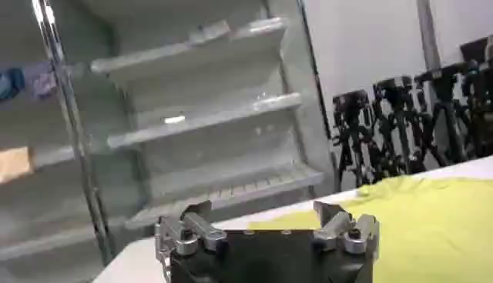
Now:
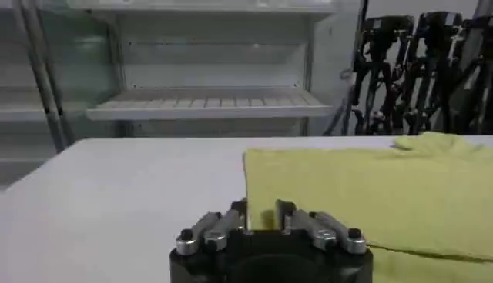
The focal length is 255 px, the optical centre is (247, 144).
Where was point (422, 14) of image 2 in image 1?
[374, 85]
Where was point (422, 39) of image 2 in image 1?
[384, 99]
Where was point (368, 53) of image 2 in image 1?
[344, 121]
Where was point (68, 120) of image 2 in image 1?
[112, 234]
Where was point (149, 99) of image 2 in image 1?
[174, 201]
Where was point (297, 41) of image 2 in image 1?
[285, 127]
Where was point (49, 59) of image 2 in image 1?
[98, 188]
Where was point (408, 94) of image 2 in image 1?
[390, 145]
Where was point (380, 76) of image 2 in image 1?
[361, 136]
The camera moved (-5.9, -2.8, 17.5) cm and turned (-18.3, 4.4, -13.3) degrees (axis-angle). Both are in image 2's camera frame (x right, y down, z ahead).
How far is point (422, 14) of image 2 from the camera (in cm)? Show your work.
In image 1: (374, 85)
Lens distortion: small
Without the rotation = (374, 85) rotated by (18.3, -4.4, 13.3) degrees = (384, 27)
Disparity in x = 384 - 422 = -38 px
Pixels from centre = 384 - 247 = 137 px
Depth = (focal length * move right - pixels from centre * move ahead) / disparity = (255 * (-5.9) - 137 * 17.5) / (-38) = (-1504.5 - 2397.5) / (-38) = -3902 / (-38) = 102.7 cm
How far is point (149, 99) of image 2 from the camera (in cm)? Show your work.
In image 1: (174, 201)
Lens distortion: small
Without the rotation = (174, 201) rotated by (18.3, -4.4, 13.3) degrees = (151, 99)
Disparity in x = 151 - 149 = 2 px, too small to triangulate
Depth: about 104.2 cm
